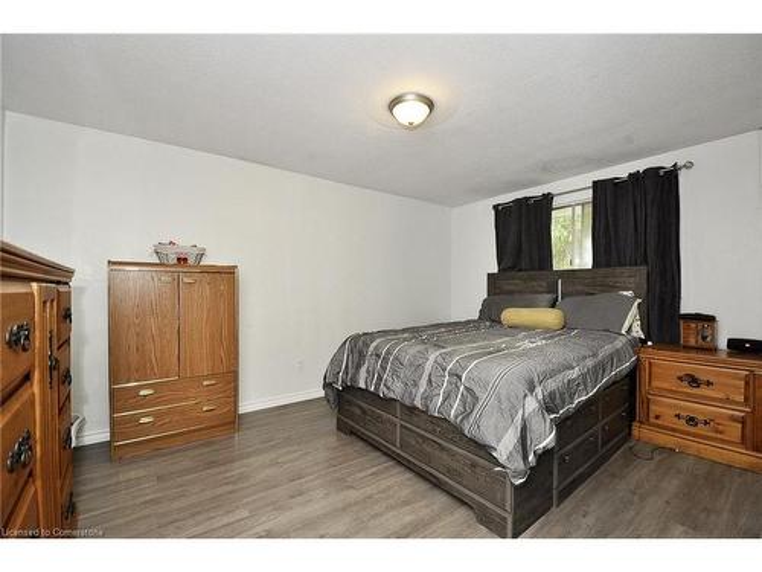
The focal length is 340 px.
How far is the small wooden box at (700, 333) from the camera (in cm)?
256.2
